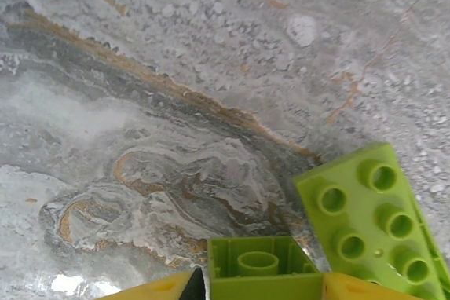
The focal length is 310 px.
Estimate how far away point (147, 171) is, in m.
0.105
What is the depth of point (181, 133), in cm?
10.5
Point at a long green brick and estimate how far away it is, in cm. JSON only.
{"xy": [375, 219], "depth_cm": 9.5}
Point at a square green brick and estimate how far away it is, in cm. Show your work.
Location: (263, 293)
Edge pixels: (210, 293), (321, 289)
Size in the image = √((321 - 210)² + (293 - 289)²) = 111 px
True size ≈ 3.1 cm
Distance from the camera = focal length · true size / size in the image = 310 · 3.1 / 111 = 8.7 cm
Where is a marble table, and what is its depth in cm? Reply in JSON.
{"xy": [156, 126], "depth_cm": 10.3}
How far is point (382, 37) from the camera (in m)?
0.112
